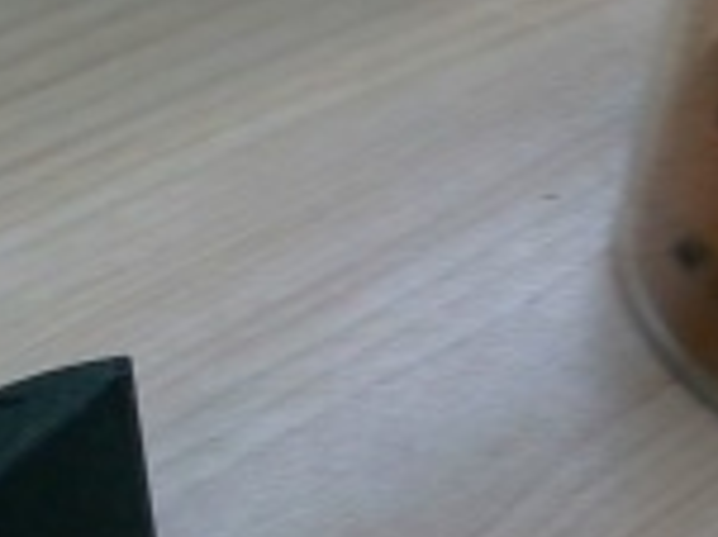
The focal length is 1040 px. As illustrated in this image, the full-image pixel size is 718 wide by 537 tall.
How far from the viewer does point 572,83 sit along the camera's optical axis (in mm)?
188

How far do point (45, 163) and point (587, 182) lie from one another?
8.9cm

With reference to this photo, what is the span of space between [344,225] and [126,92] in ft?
0.16

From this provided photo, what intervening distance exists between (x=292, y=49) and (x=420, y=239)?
50 millimetres

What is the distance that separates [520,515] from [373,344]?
35mm

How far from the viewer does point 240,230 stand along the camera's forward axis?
172 mm

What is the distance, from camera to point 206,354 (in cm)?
15.8

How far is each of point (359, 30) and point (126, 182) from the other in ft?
0.17

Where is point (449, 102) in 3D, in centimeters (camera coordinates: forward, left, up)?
(18.7, -1.7, 3.0)

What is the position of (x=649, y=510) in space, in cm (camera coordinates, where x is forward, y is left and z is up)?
(13.8, -4.0, -3.4)

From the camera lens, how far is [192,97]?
0.622 ft

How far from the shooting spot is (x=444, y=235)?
0.555ft

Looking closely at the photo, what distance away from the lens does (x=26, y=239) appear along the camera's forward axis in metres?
0.17

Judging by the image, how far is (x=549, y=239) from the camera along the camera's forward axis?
16.7cm

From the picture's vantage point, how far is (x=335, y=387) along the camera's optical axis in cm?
15.4

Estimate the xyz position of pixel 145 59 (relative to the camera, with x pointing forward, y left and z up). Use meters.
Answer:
(0.195, 0.037, 0.037)

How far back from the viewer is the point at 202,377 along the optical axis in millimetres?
156
